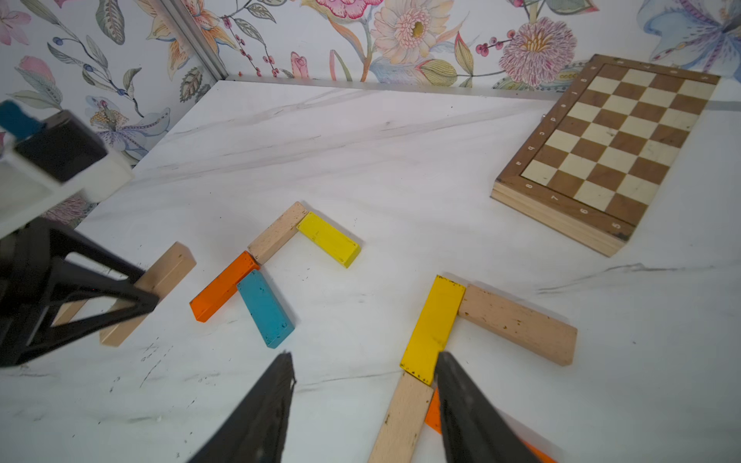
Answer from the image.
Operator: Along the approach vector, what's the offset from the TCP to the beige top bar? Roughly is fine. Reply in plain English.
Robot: The beige top bar lies ahead of the gripper tips, along the gripper axis, by 0.11 metres.
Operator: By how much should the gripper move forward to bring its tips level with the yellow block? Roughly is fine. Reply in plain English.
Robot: In the gripper's forward direction, the gap from the tips to the yellow block measures 0.12 metres.
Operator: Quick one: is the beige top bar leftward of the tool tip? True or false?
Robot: false
